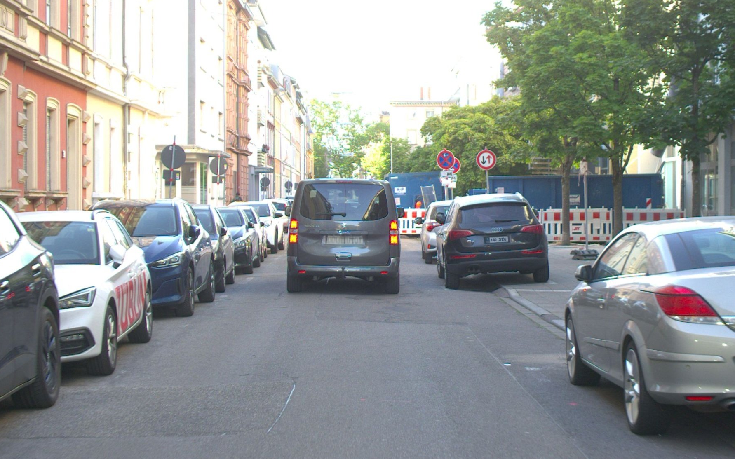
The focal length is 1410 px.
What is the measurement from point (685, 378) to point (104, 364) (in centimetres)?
560

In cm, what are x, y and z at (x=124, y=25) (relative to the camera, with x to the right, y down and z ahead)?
(-677, -564, 3934)

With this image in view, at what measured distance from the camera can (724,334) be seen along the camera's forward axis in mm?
8537

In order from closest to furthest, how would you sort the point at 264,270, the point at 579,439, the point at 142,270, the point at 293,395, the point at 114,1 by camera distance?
the point at 579,439 < the point at 293,395 < the point at 142,270 < the point at 264,270 < the point at 114,1

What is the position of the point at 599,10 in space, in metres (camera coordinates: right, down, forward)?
(5.40, -5.08, 32.80)

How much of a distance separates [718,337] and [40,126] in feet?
74.8

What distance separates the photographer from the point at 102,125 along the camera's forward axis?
35.7m

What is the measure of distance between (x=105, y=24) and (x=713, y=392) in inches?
1152

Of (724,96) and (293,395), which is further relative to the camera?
(724,96)

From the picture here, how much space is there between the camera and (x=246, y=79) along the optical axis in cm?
7617

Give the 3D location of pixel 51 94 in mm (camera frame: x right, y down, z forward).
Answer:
(-6661, -2823, 29764)

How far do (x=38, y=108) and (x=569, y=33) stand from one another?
12.4 meters

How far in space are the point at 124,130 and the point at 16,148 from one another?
1317 centimetres

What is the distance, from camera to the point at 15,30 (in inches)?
1015

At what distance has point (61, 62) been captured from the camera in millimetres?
29555

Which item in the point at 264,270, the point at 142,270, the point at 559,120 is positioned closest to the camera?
the point at 142,270

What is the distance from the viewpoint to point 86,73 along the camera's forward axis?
106ft

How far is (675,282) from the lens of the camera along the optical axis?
911cm

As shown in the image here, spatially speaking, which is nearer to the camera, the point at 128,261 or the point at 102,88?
the point at 128,261

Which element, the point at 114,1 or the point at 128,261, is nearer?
the point at 128,261

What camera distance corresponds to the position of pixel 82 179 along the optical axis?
1338 inches

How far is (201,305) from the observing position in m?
18.5

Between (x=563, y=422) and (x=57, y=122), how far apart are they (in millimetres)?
22241
